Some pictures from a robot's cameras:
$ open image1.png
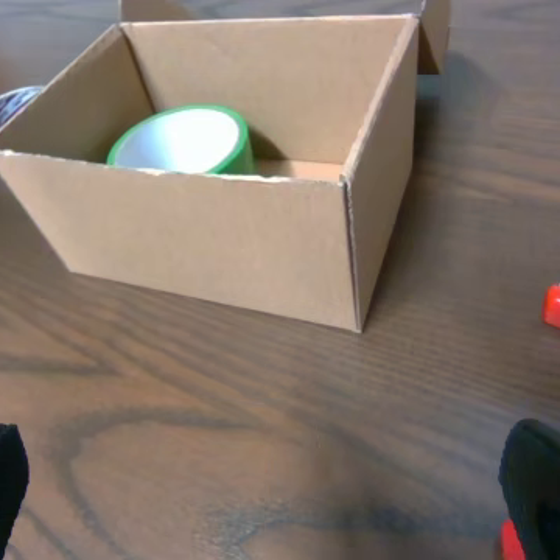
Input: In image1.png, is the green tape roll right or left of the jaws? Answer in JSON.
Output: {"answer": "left"}
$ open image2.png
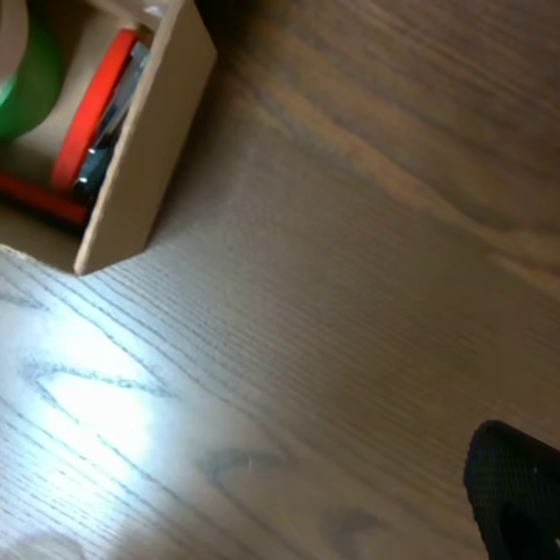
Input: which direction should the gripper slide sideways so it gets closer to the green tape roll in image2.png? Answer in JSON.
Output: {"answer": "left"}
